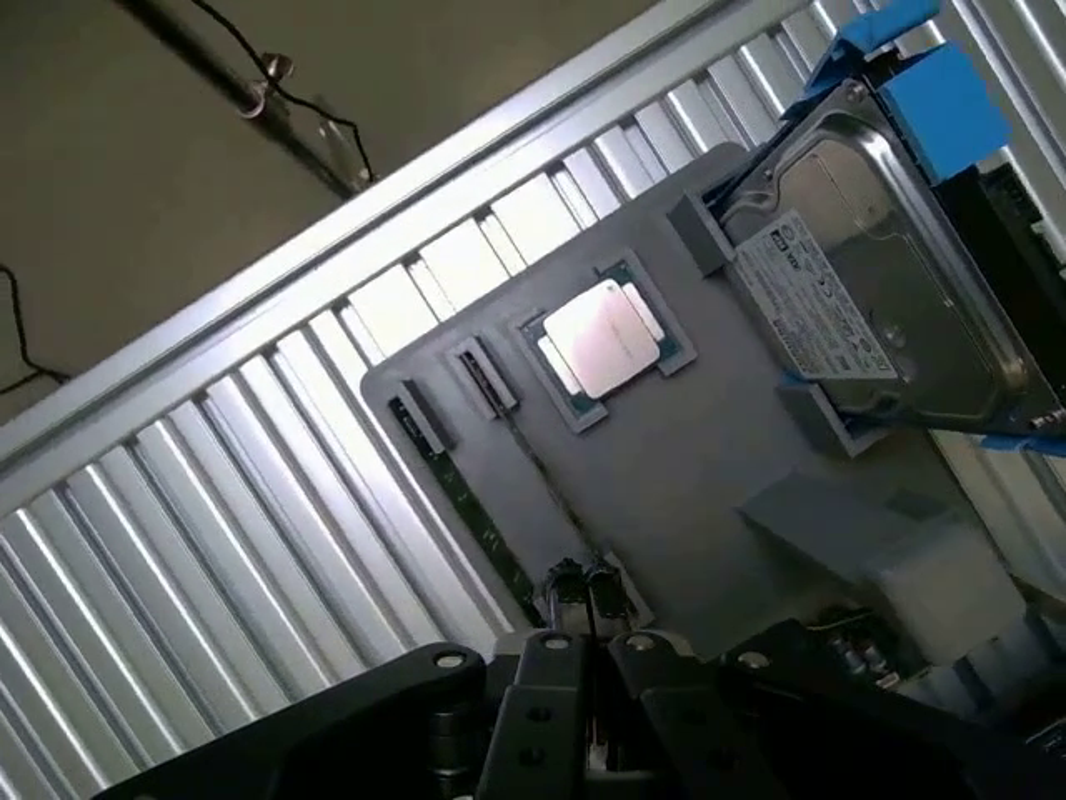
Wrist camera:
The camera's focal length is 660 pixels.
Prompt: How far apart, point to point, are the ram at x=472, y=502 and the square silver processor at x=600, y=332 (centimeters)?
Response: 9.4 cm

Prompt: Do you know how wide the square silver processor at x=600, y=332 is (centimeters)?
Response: 4.9 cm

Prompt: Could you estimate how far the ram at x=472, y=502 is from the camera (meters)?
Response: 0.293 m

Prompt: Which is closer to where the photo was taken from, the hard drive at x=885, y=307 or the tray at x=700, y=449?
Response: The hard drive

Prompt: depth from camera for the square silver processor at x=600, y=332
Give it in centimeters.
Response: 28.4 cm

